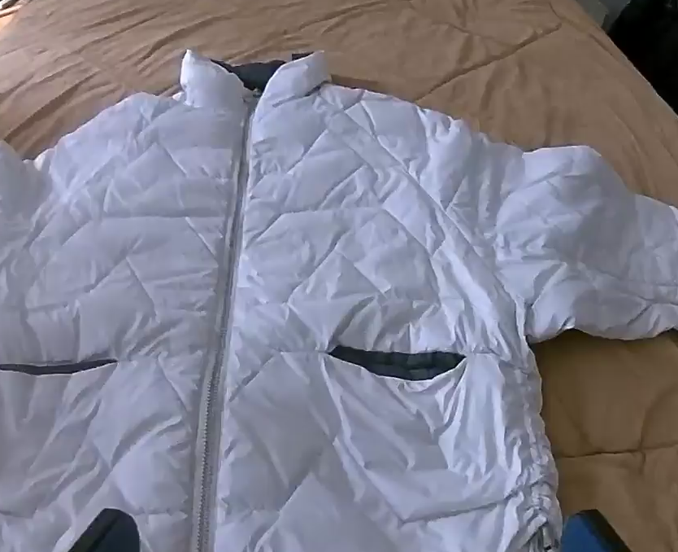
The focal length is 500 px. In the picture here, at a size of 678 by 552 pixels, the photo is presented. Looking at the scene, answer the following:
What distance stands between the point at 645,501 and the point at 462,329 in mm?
261

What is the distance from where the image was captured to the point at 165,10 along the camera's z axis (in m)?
0.975

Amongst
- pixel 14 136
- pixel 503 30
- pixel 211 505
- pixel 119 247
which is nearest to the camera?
pixel 211 505

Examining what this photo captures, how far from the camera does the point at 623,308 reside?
1.476 feet

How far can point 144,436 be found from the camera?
337 mm

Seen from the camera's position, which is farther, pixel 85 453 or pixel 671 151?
pixel 671 151

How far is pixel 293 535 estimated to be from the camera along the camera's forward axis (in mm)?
295

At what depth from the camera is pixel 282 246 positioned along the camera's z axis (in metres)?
0.482

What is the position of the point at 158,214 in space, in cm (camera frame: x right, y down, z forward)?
(-18.5, -6.9, 49.6)

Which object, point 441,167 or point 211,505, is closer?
point 211,505

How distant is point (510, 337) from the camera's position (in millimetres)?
408

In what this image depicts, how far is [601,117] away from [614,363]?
0.532 meters

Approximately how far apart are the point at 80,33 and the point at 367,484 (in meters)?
1.095

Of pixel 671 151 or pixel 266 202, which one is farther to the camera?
pixel 671 151

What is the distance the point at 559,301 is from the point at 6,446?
488 millimetres

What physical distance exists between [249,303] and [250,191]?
5.97 inches

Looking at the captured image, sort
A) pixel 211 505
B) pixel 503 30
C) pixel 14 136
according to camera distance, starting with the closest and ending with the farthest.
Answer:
1. pixel 211 505
2. pixel 14 136
3. pixel 503 30

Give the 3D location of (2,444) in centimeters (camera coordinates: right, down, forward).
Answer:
(-27.1, 12.0, 31.7)

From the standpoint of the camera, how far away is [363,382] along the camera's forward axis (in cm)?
38.8

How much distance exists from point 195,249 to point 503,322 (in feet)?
0.961

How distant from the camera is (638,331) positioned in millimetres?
455

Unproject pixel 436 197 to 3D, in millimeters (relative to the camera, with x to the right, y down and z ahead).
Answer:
(103, -86, 529)

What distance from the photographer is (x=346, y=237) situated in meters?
0.492
